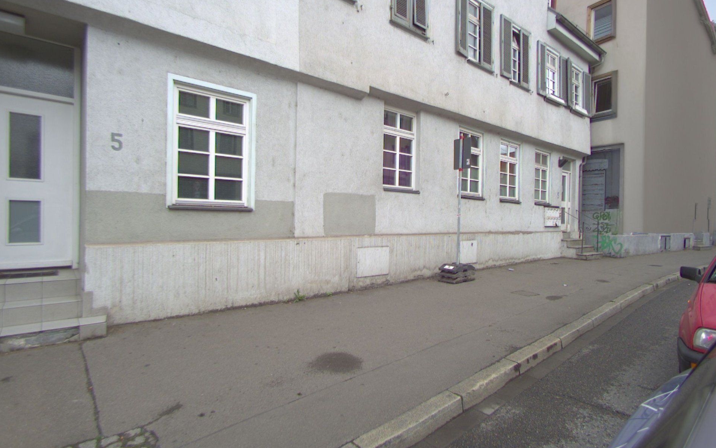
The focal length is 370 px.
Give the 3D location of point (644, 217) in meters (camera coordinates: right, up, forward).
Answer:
(10.88, 0.24, 14.30)

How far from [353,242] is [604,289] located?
4.92 metres

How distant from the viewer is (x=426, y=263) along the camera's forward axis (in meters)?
8.03

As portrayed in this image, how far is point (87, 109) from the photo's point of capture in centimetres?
427

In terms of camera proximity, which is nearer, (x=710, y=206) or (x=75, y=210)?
(x=75, y=210)

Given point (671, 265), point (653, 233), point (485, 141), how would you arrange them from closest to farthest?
1. point (485, 141)
2. point (671, 265)
3. point (653, 233)

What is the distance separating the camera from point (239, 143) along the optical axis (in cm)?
555

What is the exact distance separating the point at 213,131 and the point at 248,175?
2.54 ft

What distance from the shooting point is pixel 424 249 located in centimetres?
798

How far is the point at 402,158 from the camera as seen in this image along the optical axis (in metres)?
8.18

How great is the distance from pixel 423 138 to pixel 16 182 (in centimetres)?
672

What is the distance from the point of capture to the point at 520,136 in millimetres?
10789

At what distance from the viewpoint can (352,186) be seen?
679 cm

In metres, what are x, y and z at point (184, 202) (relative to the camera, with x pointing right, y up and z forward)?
(-2.36, 0.28, 5.03)

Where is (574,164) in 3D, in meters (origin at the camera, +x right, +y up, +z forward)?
(7.85, 2.07, 13.61)

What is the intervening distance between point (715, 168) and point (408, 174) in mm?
17482

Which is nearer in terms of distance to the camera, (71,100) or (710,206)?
(71,100)

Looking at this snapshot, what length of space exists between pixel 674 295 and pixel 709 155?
13797 millimetres

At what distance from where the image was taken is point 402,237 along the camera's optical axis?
7515 millimetres

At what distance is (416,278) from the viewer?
306 inches

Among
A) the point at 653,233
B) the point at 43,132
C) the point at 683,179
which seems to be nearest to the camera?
the point at 43,132

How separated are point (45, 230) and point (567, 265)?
11498 mm

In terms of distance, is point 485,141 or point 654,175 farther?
point 654,175
